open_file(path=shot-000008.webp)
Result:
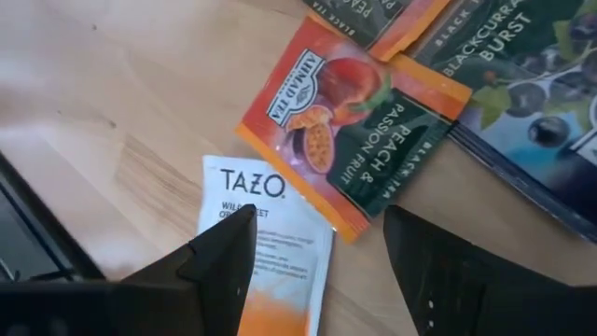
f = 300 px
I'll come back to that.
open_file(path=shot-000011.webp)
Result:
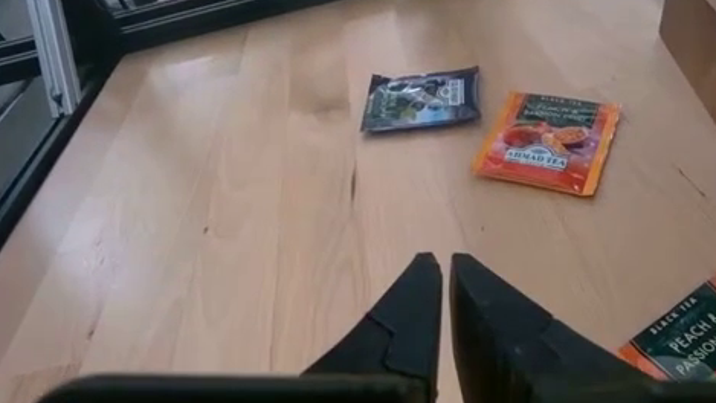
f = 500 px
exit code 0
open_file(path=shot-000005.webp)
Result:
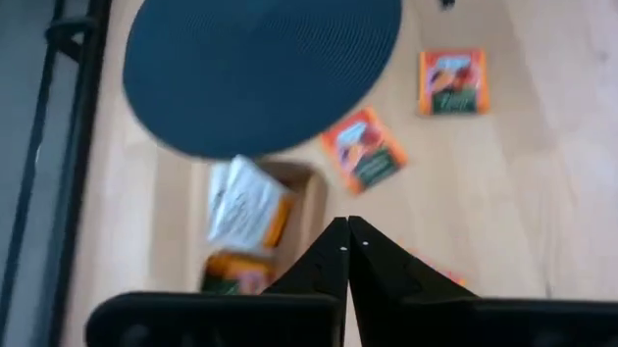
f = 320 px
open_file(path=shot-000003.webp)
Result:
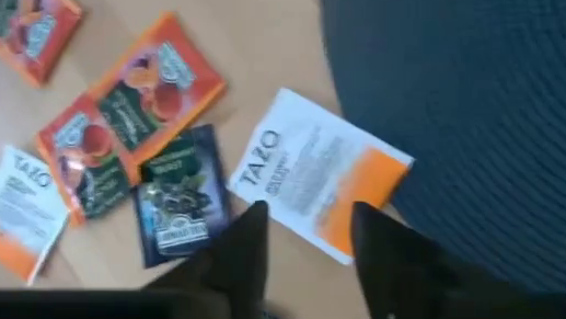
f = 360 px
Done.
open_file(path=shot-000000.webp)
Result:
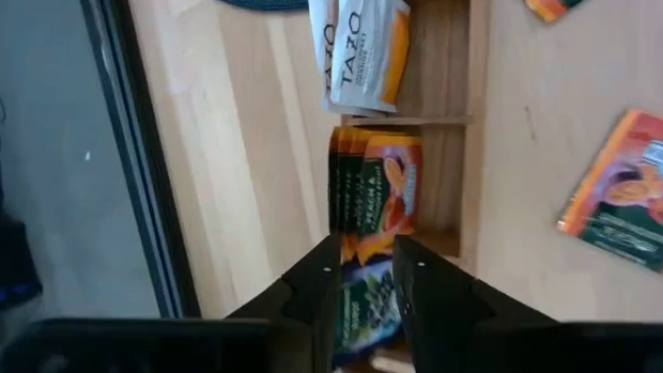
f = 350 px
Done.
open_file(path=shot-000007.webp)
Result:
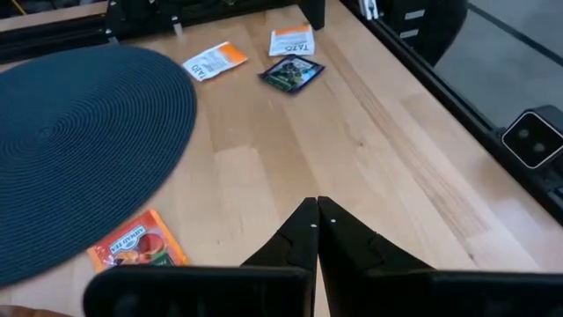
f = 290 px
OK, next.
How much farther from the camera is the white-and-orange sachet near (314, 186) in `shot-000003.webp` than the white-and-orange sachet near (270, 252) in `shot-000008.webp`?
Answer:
6.5 cm
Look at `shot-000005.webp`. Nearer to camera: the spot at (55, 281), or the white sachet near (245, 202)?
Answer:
the white sachet near (245, 202)
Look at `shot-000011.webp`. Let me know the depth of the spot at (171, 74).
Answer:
about 46.6 cm
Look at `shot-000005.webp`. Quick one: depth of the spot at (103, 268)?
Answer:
about 35.3 cm
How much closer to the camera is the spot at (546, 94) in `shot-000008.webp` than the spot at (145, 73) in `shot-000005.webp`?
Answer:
33.5 cm
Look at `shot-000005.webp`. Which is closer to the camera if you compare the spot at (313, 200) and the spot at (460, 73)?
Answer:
the spot at (313, 200)
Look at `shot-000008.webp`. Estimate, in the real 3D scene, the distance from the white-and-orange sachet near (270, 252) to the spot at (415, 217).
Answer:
about 6.4 cm
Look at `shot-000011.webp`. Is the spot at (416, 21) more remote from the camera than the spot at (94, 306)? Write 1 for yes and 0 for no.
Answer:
1
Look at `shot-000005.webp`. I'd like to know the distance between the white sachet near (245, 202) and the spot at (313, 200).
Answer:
about 5.9 cm
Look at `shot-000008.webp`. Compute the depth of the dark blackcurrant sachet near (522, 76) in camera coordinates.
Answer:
about 9.1 cm
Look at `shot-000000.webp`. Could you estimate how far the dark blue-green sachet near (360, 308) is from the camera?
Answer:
about 20.7 cm
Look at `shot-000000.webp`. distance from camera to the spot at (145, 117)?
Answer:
about 33.4 cm
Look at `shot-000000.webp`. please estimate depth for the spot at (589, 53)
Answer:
about 18.9 cm
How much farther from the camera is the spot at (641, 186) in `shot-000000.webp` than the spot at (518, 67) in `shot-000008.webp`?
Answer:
9.2 cm
